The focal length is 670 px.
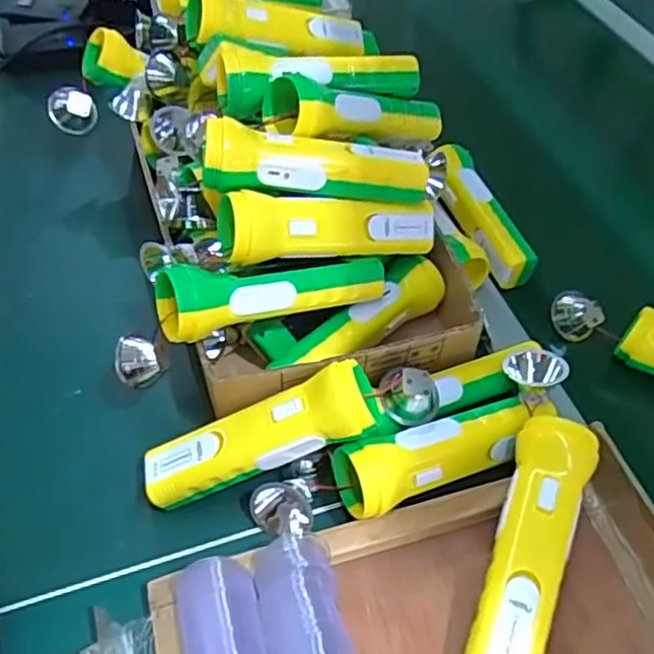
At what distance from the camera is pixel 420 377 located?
18.11 inches

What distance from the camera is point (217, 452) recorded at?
45.2 centimetres

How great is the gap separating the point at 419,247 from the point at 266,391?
0.551 ft

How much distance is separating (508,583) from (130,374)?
286mm

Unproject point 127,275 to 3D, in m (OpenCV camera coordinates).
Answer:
(-0.182, -0.047, 0.610)

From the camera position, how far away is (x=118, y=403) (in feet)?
1.729

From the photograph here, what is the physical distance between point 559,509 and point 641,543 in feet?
0.225

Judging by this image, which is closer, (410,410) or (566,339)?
(410,410)

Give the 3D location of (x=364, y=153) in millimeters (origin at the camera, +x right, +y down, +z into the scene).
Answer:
(28, -128, 490)

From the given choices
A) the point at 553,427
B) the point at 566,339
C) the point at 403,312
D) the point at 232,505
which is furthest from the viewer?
the point at 566,339

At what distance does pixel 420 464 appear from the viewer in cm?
44.3

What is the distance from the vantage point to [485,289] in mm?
604

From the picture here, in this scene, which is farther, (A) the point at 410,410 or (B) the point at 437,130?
(B) the point at 437,130

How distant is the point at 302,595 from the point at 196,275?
0.209m

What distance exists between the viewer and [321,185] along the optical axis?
47.9cm

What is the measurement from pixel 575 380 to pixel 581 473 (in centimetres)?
19.3

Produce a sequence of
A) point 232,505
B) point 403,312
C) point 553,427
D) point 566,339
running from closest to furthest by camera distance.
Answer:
point 553,427, point 232,505, point 403,312, point 566,339

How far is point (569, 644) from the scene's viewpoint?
0.417 metres

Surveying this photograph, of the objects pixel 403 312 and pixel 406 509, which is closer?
pixel 406 509

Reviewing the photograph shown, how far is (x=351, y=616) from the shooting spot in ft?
1.391

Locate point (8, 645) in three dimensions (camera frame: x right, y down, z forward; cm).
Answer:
(-19.9, 19.9, 42.2)

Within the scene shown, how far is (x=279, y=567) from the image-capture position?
15.99 inches

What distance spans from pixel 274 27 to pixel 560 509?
470 millimetres
